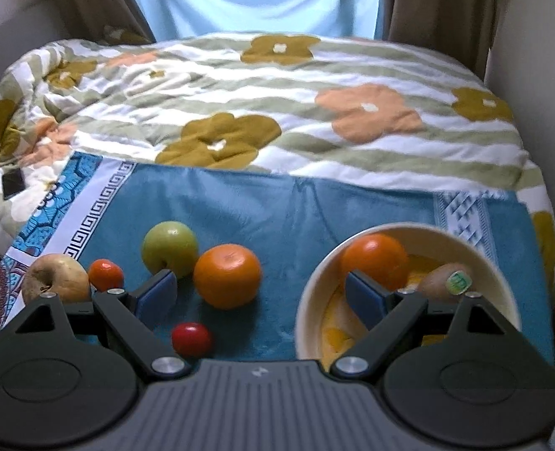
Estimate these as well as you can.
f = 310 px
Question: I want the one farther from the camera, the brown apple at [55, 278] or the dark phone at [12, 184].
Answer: The dark phone.

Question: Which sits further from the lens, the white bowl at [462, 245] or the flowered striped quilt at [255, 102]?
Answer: The flowered striped quilt.

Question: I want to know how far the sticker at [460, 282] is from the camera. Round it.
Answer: About 23 centimeters.

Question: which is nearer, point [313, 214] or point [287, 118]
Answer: Point [313, 214].

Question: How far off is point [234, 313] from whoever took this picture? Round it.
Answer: About 27 centimeters.

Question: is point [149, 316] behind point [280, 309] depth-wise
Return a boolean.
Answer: False

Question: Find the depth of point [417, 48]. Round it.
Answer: About 103 centimeters.

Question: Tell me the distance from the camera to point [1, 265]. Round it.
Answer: About 29 centimeters.

